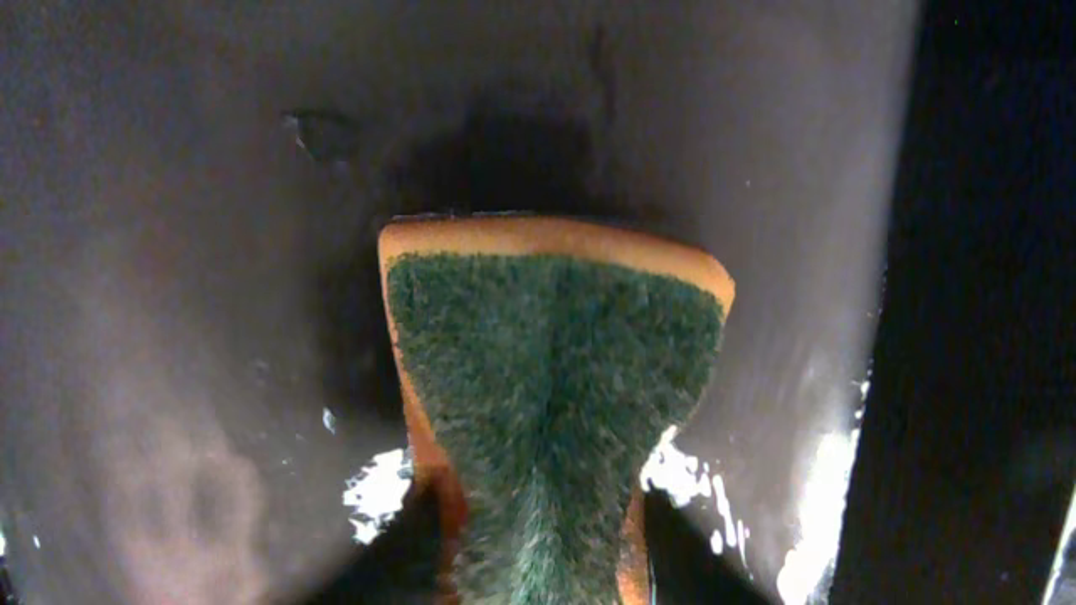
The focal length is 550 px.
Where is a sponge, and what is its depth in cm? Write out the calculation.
Location: (559, 313)
Opposite edges: (406, 410), (691, 410)
Span in the image = 691 - 406 = 285 px
True span ≈ 4.4 cm
Distance from the camera = focal length * true span / span in the image = 550 * 4.4 / 285 = 8.5 cm
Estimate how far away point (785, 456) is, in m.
0.12
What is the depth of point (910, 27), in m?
0.10
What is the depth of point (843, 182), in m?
0.10
